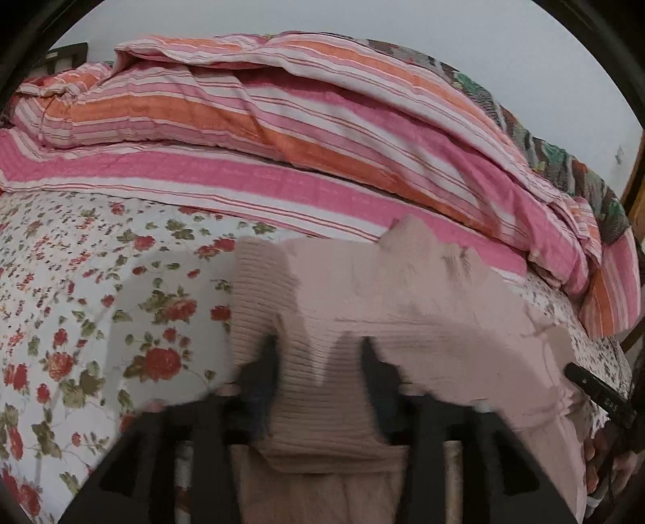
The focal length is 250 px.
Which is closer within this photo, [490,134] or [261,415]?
[261,415]

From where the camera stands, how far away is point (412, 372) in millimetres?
145

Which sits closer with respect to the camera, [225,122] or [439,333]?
[439,333]

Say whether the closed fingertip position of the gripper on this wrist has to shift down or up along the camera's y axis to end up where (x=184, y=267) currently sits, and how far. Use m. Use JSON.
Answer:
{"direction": "up", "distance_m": 0.044}

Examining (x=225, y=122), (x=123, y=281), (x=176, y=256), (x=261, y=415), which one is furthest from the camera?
(x=225, y=122)

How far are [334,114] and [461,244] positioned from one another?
23.0cm

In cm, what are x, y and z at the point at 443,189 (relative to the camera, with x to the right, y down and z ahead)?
(16.3, -11.9, 27.9)

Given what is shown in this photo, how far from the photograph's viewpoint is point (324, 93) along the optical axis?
0.726 feet

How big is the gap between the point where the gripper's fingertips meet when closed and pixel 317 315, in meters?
0.028

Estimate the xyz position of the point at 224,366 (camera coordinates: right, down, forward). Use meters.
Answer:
(-0.050, 0.046, 0.121)

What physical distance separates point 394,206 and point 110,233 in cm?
31.1

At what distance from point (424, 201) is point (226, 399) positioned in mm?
323

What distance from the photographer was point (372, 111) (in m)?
0.229

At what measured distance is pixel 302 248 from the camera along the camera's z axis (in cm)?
20.2

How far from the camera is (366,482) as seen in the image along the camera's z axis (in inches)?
3.39

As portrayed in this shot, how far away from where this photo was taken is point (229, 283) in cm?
16.4

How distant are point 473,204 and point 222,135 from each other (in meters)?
0.343

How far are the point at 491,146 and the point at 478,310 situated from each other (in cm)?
22.4

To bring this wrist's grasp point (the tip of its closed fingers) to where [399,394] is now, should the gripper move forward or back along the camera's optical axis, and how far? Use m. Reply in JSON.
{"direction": "back", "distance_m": 0.054}

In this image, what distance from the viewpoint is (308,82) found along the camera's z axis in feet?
0.705

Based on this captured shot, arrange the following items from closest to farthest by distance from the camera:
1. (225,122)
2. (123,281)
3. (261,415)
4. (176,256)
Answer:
(261,415) → (123,281) → (176,256) → (225,122)

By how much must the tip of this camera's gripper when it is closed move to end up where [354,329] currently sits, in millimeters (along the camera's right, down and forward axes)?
(23, -3, 26)

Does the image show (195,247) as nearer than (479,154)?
Yes

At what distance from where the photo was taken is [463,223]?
12.60 inches

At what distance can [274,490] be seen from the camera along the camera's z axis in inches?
3.01

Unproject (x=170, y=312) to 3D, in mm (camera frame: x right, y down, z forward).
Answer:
(-90, 19, 132)

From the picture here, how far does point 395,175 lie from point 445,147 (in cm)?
7.8
